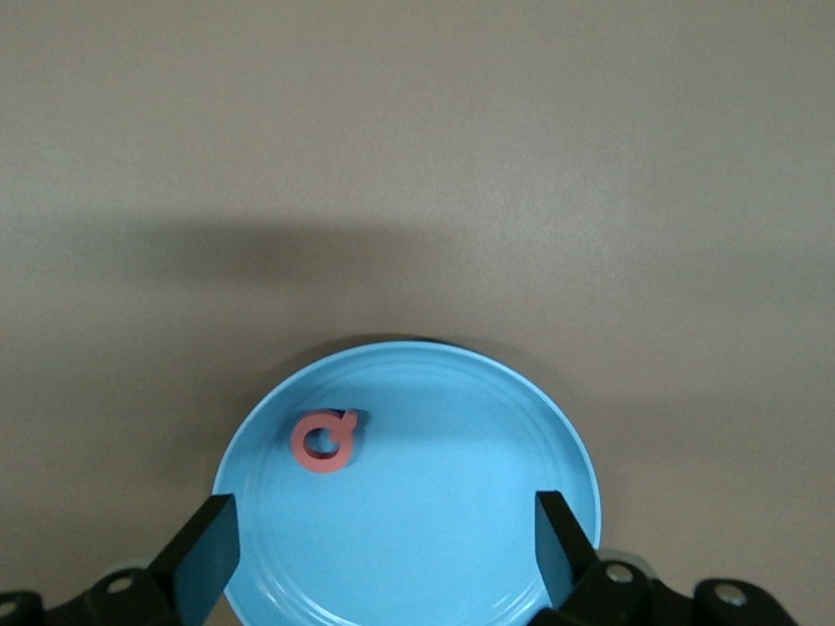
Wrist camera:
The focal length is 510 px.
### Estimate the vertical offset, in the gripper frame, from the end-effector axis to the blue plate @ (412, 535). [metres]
down by 0.073 metres

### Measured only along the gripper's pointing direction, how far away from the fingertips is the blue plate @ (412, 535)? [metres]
0.102 metres

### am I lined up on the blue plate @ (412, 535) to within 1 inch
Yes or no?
no

